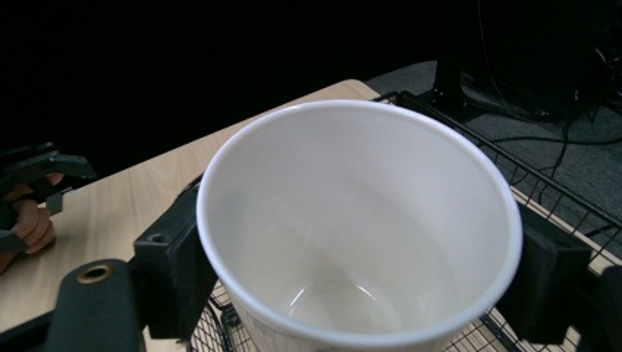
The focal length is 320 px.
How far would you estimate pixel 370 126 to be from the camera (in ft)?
0.270

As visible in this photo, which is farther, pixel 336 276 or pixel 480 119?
pixel 480 119

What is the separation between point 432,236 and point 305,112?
2.02 inches

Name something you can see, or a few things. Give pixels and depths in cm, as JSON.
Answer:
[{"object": "cup wall", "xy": [226, 226], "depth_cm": 7.8}]

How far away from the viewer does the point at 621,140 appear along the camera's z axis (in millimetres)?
1273

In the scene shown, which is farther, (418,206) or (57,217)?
(57,217)

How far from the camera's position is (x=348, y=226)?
0.395 ft

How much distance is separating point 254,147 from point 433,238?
5.7cm

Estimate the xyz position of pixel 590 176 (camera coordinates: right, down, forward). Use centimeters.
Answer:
(103.8, 0.4, 117.4)

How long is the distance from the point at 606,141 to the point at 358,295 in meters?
1.648

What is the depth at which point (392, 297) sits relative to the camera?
0.119 metres

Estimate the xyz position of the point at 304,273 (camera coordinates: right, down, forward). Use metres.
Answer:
(-0.003, 0.040, 0.132)

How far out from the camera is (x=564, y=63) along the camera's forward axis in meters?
1.226

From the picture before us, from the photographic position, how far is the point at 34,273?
0.372m

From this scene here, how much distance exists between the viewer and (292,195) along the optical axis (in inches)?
3.89

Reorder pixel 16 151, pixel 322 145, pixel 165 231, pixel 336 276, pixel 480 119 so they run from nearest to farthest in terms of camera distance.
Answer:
pixel 165 231 → pixel 322 145 → pixel 336 276 → pixel 16 151 → pixel 480 119

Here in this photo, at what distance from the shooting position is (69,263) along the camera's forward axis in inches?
14.74

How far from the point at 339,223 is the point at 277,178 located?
0.129ft
